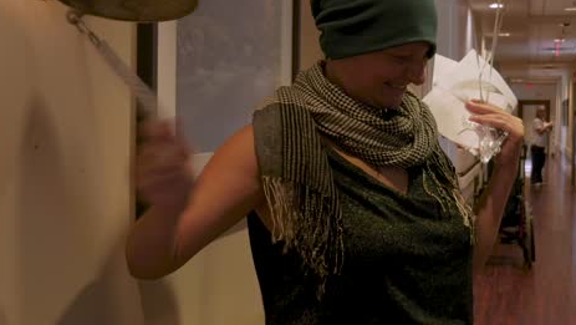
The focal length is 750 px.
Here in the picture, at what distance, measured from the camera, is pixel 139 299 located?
129 centimetres

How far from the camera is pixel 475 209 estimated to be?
1480 mm

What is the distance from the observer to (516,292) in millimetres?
5454

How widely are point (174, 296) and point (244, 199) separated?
475mm

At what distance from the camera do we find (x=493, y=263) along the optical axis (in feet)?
21.3

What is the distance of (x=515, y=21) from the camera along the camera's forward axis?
9.53 m

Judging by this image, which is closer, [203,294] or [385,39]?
[385,39]

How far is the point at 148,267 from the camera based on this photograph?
952 mm

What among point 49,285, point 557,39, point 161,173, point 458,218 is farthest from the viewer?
point 557,39

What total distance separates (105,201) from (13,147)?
25cm

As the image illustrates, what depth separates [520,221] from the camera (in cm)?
643

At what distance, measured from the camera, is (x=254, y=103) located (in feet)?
5.85

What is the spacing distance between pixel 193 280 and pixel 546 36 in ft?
35.5

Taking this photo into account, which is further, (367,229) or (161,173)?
(367,229)

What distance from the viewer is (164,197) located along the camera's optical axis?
84 centimetres

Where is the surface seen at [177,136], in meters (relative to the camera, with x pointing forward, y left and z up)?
(0.82, 0.12, 0.03)

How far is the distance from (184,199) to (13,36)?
30 cm

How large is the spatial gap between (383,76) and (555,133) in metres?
30.0

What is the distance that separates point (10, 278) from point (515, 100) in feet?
3.86

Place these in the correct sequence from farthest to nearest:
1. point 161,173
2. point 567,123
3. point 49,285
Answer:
point 567,123
point 49,285
point 161,173

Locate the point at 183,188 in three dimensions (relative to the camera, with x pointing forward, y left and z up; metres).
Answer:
(0.85, 0.12, -0.03)

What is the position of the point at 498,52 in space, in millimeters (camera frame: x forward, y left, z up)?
(13809, -3878, 2021)

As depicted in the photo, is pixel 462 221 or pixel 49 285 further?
pixel 462 221
